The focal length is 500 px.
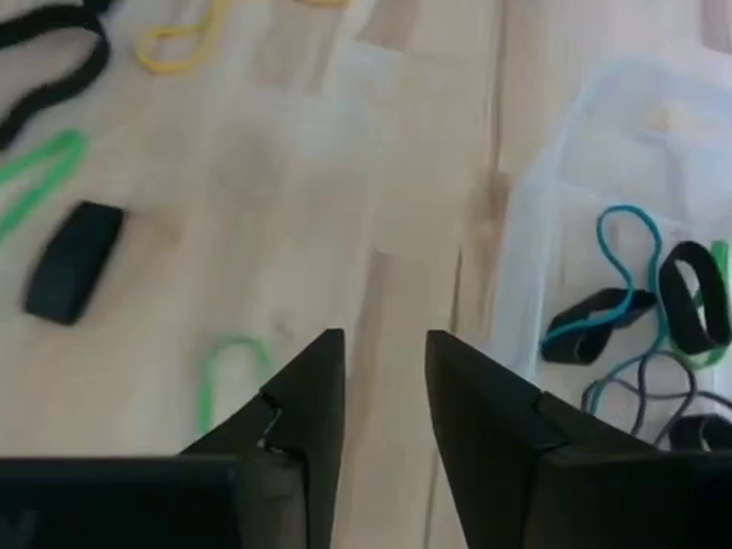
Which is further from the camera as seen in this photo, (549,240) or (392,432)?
(549,240)

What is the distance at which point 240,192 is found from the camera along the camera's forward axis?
0.24 metres

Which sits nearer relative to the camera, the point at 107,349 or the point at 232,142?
the point at 107,349

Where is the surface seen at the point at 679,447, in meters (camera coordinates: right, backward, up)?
(0.141, -0.228, -0.078)

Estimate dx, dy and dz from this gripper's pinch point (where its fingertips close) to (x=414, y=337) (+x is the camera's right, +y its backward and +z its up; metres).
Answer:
(0.015, -0.124, -0.011)

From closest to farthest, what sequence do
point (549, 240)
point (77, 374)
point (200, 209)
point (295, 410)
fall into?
point (295, 410)
point (77, 374)
point (200, 209)
point (549, 240)

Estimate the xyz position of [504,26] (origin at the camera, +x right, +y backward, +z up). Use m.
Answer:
(0.087, -0.315, 0.157)

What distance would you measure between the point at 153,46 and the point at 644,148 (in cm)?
28.8

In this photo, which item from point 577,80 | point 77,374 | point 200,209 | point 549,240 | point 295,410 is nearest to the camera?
point 295,410

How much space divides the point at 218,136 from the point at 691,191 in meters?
0.27

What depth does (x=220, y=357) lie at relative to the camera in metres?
0.21

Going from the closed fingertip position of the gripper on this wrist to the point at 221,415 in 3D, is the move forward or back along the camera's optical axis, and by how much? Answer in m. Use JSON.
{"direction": "forward", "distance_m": 0.096}

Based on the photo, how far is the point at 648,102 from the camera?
1.033 ft

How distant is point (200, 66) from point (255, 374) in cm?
16.8

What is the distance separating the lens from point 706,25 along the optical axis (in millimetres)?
352

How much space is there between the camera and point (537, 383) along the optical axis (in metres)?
0.23

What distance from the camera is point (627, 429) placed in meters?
0.24

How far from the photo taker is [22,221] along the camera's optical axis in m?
0.22

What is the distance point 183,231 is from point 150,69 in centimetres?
9.6

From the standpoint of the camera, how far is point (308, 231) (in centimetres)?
24.2

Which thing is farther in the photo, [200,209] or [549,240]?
[549,240]

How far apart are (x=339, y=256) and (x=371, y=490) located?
0.10 metres

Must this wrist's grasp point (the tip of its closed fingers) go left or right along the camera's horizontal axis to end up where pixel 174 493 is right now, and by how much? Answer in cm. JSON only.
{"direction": "left", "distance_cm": 2.1}

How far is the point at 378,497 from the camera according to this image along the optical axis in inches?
8.12

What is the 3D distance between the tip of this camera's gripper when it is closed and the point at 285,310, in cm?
12.4

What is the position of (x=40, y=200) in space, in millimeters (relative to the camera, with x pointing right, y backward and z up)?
(-150, -221, 34)

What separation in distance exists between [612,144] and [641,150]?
19 mm
